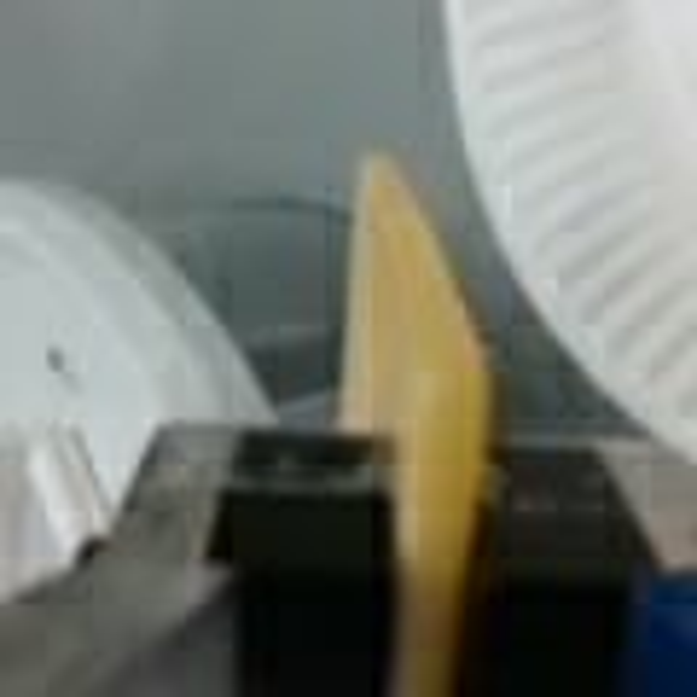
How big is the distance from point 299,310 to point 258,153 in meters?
0.053

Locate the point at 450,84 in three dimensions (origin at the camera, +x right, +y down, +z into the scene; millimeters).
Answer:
(19, -74, 224)

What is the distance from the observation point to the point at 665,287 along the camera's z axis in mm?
172

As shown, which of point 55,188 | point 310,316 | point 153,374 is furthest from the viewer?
point 310,316

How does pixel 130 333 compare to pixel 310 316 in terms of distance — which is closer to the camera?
pixel 130 333

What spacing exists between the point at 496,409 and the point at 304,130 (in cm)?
10.2

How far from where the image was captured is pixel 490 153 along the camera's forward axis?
190mm

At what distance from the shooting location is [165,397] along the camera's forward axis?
0.157m

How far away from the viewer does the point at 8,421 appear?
0.226 m

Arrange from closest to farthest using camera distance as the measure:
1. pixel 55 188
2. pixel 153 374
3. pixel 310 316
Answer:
1. pixel 153 374
2. pixel 55 188
3. pixel 310 316

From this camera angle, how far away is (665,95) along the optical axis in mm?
178

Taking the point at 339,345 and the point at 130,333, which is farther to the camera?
the point at 339,345

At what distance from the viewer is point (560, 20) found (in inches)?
7.23

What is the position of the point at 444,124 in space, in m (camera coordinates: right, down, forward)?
(0.017, -0.064, 0.226)

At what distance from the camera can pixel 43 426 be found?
213 mm

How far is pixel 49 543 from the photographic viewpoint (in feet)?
0.712

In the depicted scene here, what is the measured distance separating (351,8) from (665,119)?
10.2cm

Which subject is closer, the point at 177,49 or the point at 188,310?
the point at 188,310

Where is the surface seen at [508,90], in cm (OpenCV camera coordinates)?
(2.8, -6.1, 18.8)

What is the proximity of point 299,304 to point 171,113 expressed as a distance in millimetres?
84

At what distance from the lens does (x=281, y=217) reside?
26.6 cm

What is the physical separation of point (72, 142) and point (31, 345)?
126mm

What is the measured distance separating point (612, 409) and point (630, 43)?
0.077 meters
